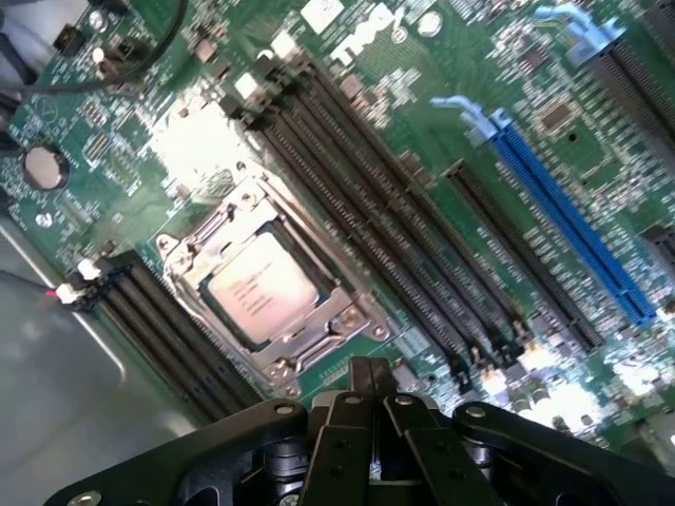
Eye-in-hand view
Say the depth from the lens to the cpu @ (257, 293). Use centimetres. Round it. It's 19 cm away.
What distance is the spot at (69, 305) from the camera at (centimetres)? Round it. Roughly 21 cm from the viewpoint.
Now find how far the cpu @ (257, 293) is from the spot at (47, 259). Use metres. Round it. The distance is about 0.12 m.
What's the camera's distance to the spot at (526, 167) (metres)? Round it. Estimated at 0.15 m.
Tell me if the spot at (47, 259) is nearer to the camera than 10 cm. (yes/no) no
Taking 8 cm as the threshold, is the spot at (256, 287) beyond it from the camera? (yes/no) yes
